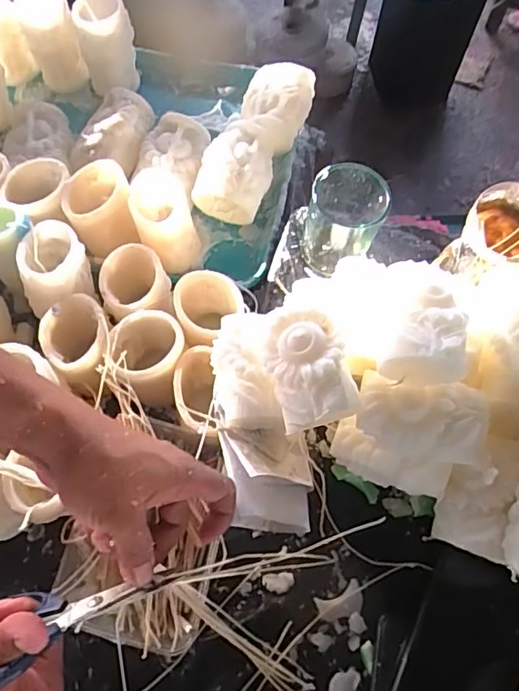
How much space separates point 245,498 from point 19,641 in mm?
166

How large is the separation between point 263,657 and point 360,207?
42.2cm

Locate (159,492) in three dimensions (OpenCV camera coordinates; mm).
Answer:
(-66, 96, 348)

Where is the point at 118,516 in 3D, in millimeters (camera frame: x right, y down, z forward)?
(-87, 105, 325)

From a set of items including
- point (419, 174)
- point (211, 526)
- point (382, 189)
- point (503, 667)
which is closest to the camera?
point (211, 526)

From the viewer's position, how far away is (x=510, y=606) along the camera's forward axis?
1.488 ft

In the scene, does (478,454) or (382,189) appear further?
(382,189)

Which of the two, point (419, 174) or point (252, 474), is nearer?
point (252, 474)

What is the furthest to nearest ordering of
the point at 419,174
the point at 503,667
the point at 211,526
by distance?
the point at 419,174, the point at 503,667, the point at 211,526

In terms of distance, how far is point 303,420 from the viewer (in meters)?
0.39

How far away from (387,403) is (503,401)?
0.334ft

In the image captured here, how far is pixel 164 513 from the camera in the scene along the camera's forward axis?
37.9 centimetres

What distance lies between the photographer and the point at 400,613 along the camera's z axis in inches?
16.87

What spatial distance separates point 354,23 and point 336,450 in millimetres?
1855

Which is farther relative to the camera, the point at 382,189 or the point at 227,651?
the point at 382,189

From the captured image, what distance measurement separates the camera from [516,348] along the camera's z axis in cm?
39.8

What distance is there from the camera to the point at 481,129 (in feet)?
5.72

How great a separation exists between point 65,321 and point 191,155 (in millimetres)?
250

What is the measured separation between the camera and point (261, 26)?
1.64 meters

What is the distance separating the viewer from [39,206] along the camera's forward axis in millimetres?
529

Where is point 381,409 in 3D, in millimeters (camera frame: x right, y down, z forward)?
(93, 49, 404)

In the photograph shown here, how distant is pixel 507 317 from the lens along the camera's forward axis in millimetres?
410

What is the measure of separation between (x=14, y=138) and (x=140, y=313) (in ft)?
0.95
